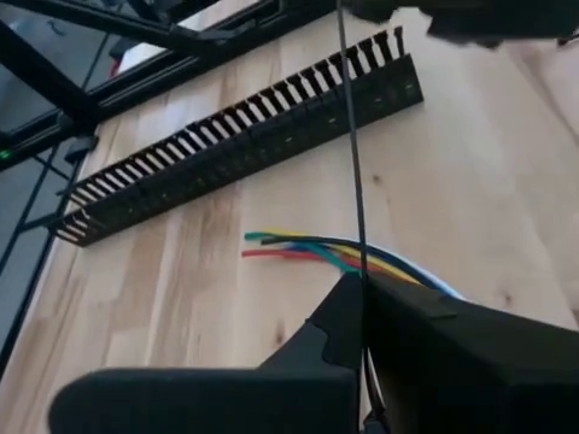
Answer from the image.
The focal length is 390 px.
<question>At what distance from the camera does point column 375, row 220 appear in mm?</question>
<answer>291 mm</answer>
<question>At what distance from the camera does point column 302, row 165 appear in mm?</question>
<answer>358 mm</answer>
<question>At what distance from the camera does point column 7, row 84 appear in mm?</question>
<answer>3685 mm</answer>
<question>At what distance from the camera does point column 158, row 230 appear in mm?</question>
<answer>409 mm</answer>
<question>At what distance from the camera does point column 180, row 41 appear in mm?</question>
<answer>503 mm</answer>
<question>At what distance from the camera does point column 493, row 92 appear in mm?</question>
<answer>298 mm</answer>
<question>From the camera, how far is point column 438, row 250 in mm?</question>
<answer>255 mm</answer>
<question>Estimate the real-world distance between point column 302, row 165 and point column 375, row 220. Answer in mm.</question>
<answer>99 mm</answer>
